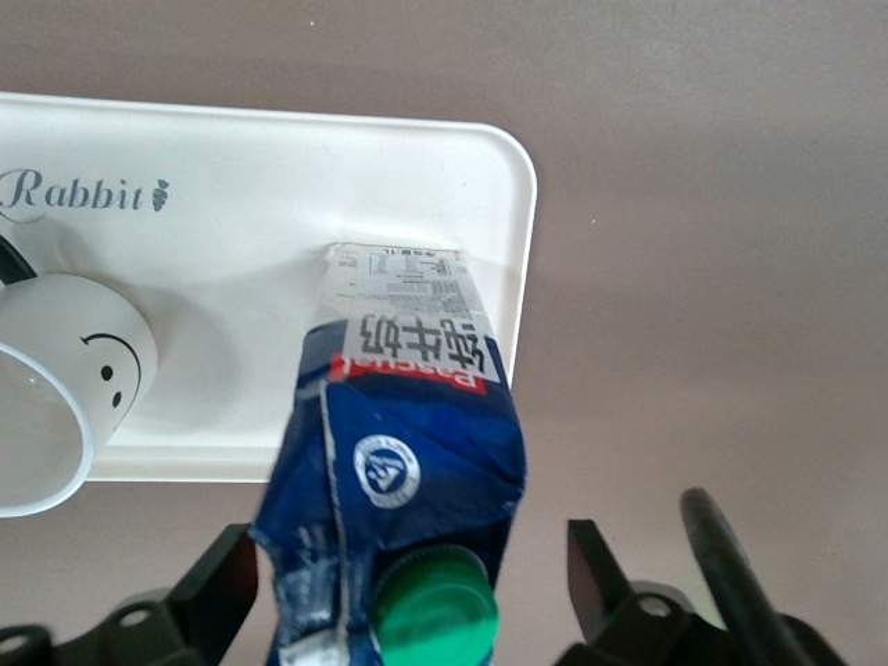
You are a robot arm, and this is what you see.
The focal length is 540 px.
To point my fingers straight at the cup near x=78, y=353, up or down in my image? Answer: up
Where is the cup near x=78, y=353 left-right relative to the gripper fingers, and how far? No need to be exact. Answer: 153 millimeters to the left
From the fingertips, how far forward (along the gripper axis) is the cup near x=78, y=353? No need to be exact. Answer: ~80 millimeters
